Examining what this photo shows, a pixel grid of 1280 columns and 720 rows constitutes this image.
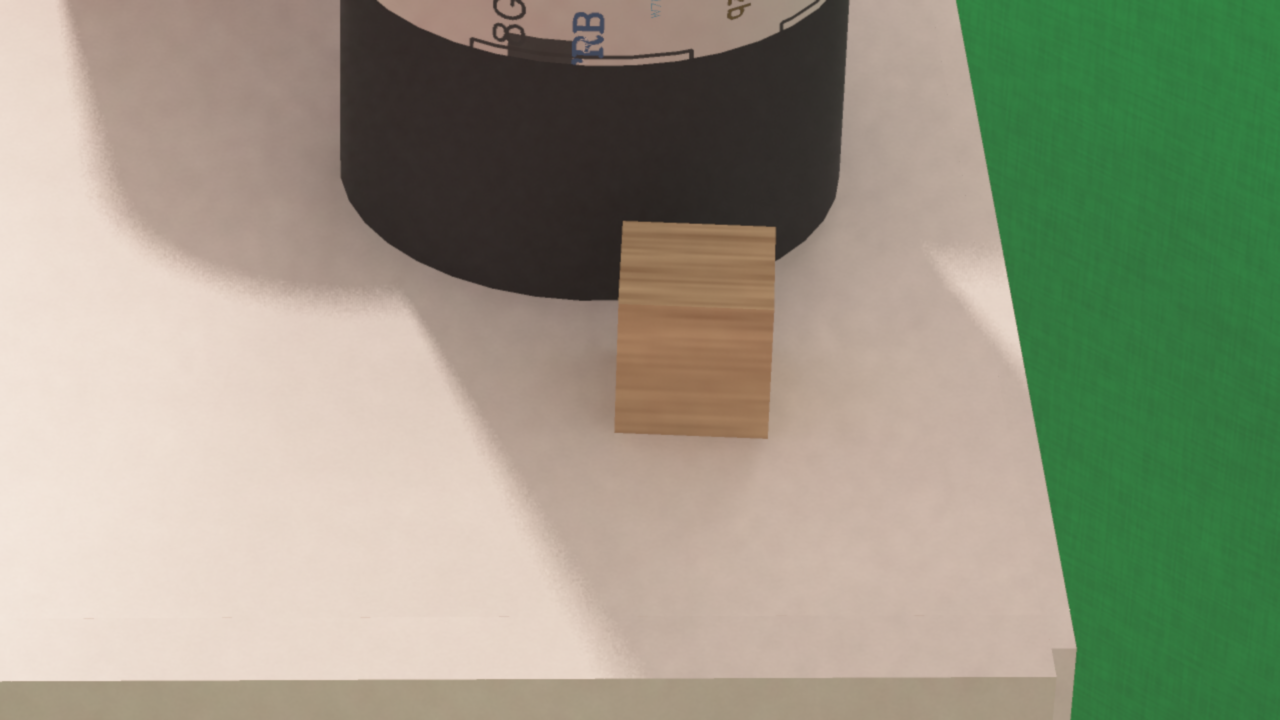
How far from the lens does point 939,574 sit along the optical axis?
0.77m

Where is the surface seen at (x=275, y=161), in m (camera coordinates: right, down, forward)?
(-0.055, -0.030, 0.851)

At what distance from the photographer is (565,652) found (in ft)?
2.45

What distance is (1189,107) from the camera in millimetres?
1418

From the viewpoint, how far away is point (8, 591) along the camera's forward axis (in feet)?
2.48

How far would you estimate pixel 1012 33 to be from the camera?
4.767ft

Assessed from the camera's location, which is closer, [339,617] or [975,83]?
[339,617]

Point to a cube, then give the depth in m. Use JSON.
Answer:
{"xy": [695, 330], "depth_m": 0.783}

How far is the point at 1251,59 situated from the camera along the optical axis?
1.40 meters

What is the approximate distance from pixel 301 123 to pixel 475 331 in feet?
0.21

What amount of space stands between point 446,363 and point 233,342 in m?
0.03

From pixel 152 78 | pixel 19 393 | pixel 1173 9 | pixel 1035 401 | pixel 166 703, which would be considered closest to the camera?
pixel 166 703

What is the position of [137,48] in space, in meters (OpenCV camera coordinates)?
(-0.079, -0.049, 0.878)

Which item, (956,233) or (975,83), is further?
(975,83)

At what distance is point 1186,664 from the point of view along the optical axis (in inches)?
59.07

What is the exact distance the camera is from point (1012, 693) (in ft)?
2.45

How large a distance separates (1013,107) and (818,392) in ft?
2.19

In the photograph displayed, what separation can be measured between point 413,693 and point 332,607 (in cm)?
2.0
